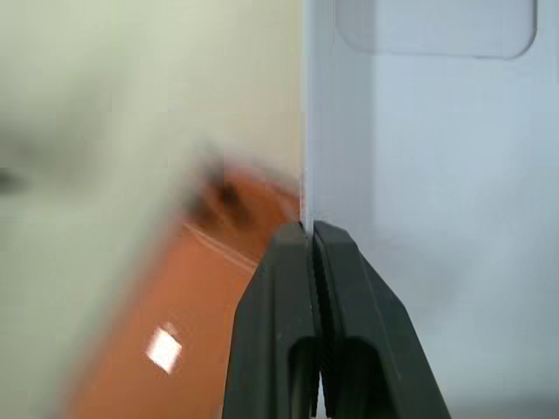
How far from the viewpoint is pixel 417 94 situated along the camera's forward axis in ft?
0.38

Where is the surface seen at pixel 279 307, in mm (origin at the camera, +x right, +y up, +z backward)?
(1, -18, -62)

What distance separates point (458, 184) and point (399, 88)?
0.04 m

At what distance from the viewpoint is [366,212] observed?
0.352 feet

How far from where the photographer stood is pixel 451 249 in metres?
0.11

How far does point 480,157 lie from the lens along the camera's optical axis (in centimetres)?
11.3

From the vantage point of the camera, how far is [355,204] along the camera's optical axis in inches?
4.23

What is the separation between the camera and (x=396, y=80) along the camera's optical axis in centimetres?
11.5

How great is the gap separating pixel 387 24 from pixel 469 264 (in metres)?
0.08

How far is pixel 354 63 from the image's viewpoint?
0.375 feet

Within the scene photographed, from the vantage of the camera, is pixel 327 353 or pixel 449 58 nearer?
pixel 327 353

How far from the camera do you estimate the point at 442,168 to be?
11.1 cm

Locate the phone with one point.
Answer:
[167,324]

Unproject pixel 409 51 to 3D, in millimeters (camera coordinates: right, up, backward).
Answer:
(46, 54, -116)

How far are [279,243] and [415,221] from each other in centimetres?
5.3

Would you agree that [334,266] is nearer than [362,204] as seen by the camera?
Yes

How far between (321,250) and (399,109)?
6.5 centimetres
